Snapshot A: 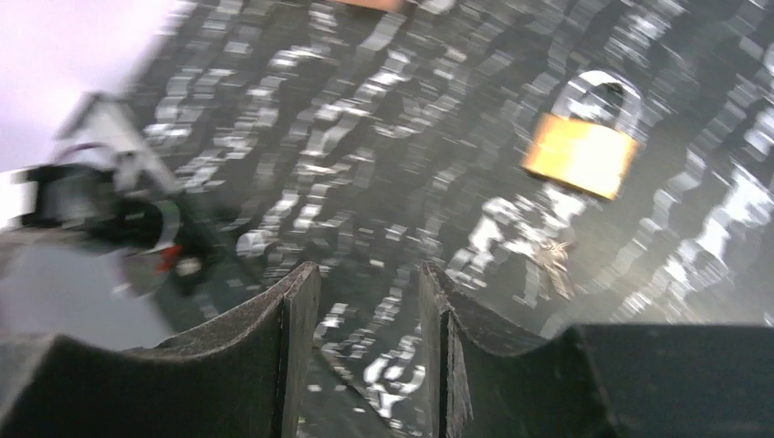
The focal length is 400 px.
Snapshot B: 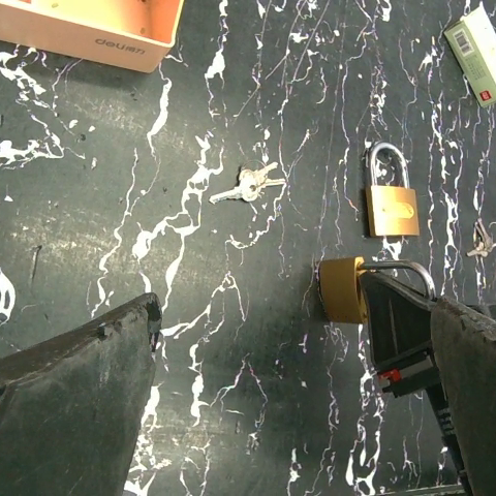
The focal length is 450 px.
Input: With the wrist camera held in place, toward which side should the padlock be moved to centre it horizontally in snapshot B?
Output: left
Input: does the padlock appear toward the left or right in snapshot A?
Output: right
